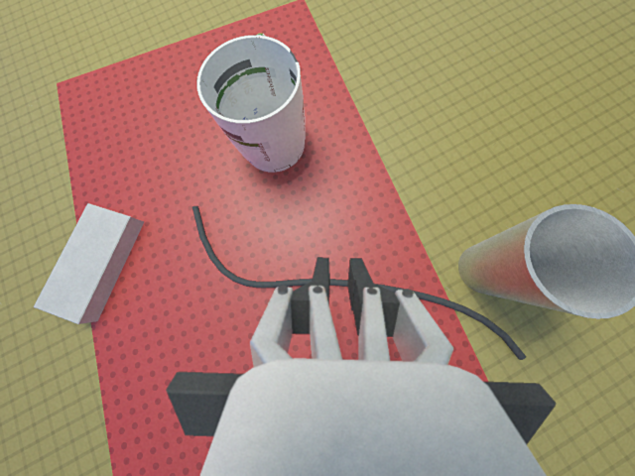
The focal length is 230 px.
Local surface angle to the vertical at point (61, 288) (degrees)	90°
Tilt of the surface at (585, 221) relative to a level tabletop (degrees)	83°
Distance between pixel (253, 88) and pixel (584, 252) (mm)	311 millimetres
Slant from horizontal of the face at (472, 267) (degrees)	83°
